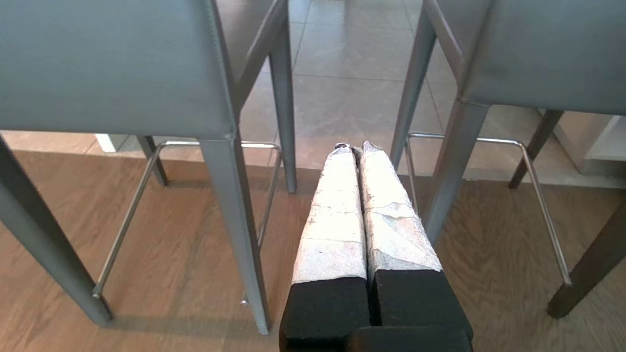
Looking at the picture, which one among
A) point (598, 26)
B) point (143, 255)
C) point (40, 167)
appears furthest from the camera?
point (40, 167)

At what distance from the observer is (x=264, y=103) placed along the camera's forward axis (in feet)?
4.521

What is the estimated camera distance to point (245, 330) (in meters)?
0.757

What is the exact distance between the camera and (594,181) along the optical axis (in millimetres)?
1084

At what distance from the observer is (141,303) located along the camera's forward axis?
31.44 inches

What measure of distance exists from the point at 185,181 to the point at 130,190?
0.152 meters

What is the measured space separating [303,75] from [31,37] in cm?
128.0

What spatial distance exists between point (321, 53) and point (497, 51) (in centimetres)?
137.3

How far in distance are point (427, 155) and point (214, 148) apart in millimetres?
899

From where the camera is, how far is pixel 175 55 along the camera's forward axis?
1.040ft

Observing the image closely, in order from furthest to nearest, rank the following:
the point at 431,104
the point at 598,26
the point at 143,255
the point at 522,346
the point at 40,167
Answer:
the point at 431,104, the point at 40,167, the point at 143,255, the point at 522,346, the point at 598,26

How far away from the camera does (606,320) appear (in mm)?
770

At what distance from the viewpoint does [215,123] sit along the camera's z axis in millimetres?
371

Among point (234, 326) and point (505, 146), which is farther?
point (505, 146)

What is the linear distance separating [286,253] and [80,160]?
73.9 cm

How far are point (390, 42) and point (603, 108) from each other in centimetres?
147.1

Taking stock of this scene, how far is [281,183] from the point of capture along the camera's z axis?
3.510 feet

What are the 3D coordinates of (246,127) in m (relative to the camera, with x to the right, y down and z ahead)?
(-0.236, -0.175, 1.275)

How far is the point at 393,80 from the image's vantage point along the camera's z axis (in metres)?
1.506

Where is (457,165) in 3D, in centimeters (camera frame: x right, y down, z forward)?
(21.5, -1.5, 52.1)

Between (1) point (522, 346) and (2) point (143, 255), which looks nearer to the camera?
(1) point (522, 346)

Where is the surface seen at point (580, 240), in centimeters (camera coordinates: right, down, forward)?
(71.8, 17.4, 92.3)

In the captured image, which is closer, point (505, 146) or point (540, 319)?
point (540, 319)
